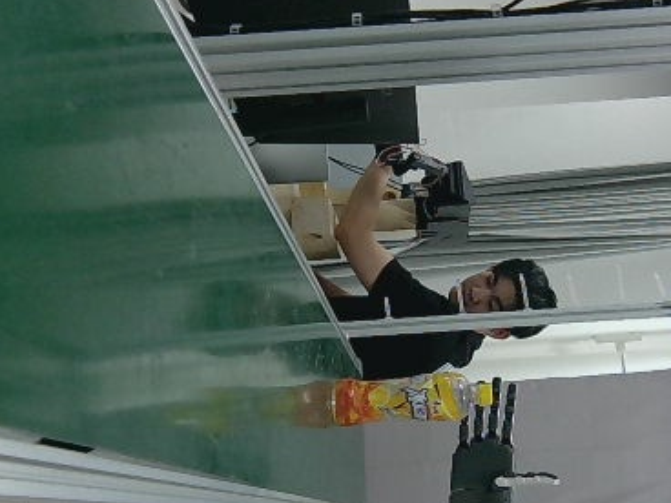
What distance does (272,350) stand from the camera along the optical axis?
76.8 cm

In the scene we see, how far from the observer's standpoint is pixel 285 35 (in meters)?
0.753

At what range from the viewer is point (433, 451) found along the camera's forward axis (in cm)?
186.1

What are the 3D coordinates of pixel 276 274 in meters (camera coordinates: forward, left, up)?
(0.818, 0.056, -0.022)

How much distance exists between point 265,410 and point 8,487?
443 millimetres

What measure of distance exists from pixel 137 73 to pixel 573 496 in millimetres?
1628

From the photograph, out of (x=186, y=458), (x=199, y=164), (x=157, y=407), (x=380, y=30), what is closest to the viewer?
(x=157, y=407)

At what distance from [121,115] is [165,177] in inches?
2.55

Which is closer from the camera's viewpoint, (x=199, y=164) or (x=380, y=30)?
(x=199, y=164)

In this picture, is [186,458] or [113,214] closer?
[113,214]

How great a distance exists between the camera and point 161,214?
456 millimetres

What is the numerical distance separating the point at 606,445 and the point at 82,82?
1.705 meters

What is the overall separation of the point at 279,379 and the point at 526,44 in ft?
1.249

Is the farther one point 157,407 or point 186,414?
point 186,414

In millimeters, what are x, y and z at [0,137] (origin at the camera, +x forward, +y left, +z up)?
(290, 108, 37)

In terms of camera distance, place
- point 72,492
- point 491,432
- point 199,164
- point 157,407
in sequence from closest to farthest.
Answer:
1. point 72,492
2. point 157,407
3. point 199,164
4. point 491,432

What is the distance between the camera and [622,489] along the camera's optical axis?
179.0 cm

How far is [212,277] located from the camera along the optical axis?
1.820 ft

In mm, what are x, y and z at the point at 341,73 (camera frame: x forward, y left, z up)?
(769, -7, 158)

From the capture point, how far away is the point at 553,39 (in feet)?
2.452

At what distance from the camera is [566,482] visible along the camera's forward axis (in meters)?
1.816

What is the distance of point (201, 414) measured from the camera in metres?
0.507

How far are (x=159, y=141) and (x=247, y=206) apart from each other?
236 millimetres
